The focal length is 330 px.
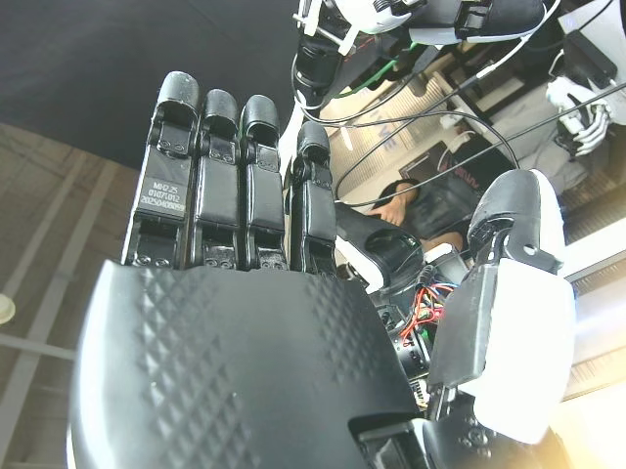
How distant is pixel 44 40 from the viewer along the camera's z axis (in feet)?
2.163

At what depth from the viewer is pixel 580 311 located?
0.445 metres

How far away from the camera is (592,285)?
441 mm

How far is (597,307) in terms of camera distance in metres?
0.435

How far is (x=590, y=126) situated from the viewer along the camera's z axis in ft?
3.127
